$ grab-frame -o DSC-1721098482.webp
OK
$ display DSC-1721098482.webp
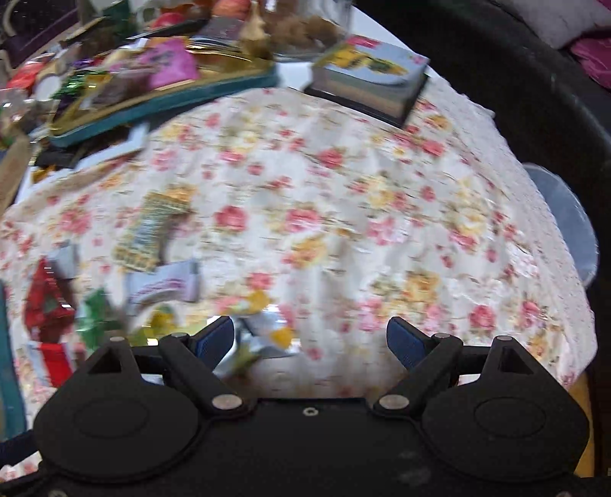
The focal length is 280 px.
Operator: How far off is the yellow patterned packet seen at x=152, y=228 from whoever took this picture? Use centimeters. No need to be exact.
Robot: 19 cm
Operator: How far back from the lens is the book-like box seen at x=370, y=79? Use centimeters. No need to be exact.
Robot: 25 cm
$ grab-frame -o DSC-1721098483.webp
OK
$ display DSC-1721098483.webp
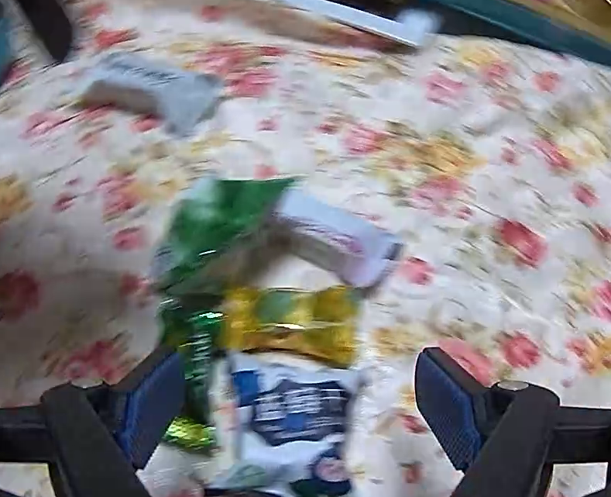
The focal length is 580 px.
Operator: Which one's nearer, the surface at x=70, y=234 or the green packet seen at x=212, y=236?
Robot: the green packet seen at x=212, y=236
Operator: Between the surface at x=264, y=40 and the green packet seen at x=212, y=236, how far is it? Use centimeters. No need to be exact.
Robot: 18 cm
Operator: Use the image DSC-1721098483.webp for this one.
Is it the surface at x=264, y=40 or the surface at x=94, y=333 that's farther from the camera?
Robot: the surface at x=264, y=40
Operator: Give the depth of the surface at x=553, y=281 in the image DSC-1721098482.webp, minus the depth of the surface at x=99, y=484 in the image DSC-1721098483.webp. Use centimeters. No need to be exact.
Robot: 13 cm
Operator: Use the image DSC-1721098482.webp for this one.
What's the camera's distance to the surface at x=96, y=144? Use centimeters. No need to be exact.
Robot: 24 cm
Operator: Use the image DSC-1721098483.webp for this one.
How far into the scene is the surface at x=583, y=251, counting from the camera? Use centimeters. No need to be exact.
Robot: 25 cm
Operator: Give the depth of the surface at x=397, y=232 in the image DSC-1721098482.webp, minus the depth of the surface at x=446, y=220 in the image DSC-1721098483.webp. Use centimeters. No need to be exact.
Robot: -3 cm
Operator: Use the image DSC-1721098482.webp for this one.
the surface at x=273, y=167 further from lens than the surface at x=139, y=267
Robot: yes
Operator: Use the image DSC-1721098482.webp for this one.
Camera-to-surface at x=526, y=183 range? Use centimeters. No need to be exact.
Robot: 24 cm
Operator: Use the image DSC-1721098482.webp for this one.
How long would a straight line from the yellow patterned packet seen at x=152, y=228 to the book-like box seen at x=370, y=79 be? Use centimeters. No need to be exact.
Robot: 25 cm
